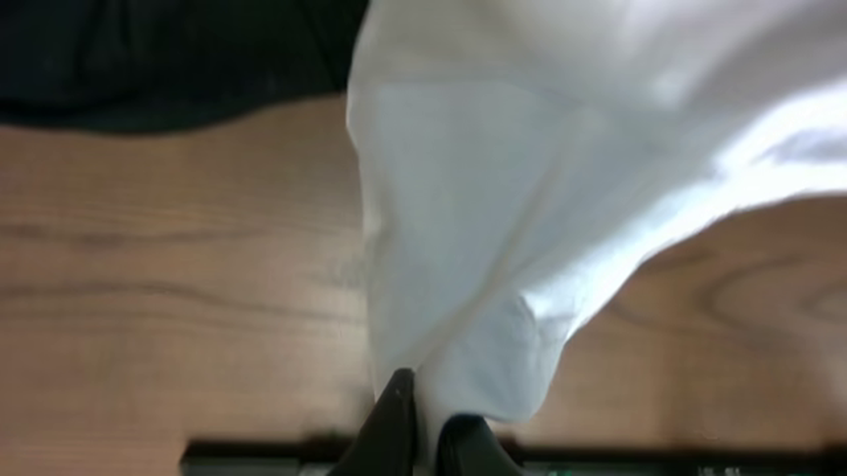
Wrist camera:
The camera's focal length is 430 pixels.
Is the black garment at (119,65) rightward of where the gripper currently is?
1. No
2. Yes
1

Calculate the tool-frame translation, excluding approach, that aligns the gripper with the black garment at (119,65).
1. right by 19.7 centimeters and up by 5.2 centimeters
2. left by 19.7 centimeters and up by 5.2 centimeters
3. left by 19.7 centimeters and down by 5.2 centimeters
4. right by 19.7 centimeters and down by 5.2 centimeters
2

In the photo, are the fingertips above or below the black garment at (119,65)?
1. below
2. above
1

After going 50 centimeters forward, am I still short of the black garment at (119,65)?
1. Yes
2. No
2

